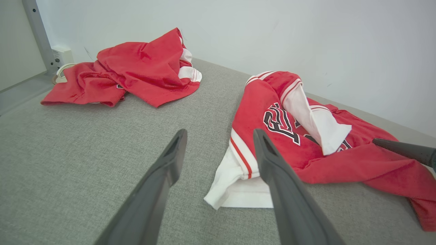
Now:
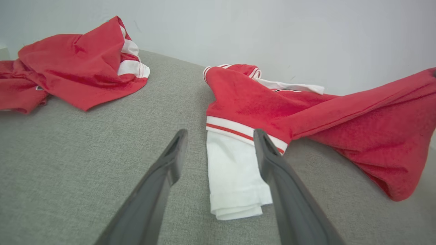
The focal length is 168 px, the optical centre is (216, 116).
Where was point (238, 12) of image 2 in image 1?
[279, 21]
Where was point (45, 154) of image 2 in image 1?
[129, 139]
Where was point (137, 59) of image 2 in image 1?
[190, 65]
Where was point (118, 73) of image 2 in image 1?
[179, 77]
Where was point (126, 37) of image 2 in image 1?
[182, 46]
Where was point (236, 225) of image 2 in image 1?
hidden
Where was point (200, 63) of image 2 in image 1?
[239, 69]
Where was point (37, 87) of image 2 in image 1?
[117, 86]
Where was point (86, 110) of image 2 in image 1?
[157, 107]
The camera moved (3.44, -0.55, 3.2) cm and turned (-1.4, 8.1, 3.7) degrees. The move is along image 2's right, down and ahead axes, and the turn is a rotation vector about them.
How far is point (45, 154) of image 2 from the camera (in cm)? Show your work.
Same point in image 1: (129, 139)
Lens distortion: too large to triangulate
Depth ≈ 15.4 cm
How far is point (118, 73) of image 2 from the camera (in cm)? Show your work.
Same point in image 1: (179, 77)
Lens distortion: small
Without the rotation = (179, 77) rotated by (1.4, -8.1, -3.7) degrees = (150, 74)
Parallax in x = 150 - 118 = 32 px
Pixels from centre = 150 - 216 = -66 px
Depth = (focal length * move right - pixels from centre * move ahead) / parallax = (168 * 3.44 - (-66) * 3.2) / 32 = (577.92 - (-211.2)) / 32 = 789.12 / 32 = 24.7 cm
